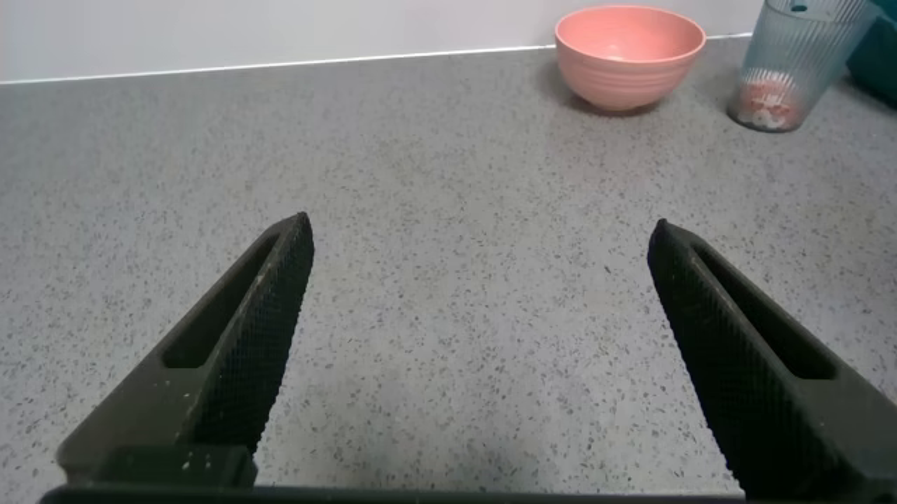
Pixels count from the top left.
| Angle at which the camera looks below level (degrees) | 46° |
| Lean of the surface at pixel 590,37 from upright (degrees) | 33° |
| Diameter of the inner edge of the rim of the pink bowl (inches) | 5 in |
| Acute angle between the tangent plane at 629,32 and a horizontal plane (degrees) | 54° |
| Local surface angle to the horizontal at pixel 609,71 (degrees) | 76° |
